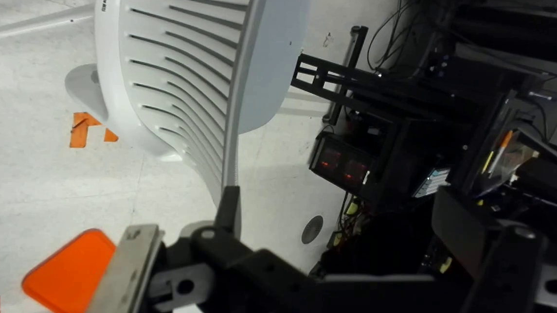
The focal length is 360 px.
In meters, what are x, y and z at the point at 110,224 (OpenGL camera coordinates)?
(-0.635, -0.259, -1.343)

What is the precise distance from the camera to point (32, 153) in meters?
1.065

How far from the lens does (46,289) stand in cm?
125.9

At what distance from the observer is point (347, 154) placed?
6.228 ft

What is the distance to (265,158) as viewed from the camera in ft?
5.918

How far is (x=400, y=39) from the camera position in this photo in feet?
7.213

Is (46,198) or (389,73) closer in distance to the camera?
(46,198)

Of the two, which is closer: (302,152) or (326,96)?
(326,96)

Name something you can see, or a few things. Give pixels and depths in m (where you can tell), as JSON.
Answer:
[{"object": "floor", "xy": [38, 190], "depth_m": 1.116}, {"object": "white slatted-back office chair", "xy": [189, 74]}]

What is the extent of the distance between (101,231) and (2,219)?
0.321 meters

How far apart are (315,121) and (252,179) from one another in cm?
49.0

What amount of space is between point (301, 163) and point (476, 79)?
1.041 metres

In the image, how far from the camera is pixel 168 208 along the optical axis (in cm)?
150.7

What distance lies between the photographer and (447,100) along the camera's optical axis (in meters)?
1.453

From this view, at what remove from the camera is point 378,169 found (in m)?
1.043

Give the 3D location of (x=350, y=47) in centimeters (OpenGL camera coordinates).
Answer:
(38.0, 58.1, -190.9)

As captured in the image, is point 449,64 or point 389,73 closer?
point 449,64

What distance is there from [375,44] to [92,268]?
1.808 m
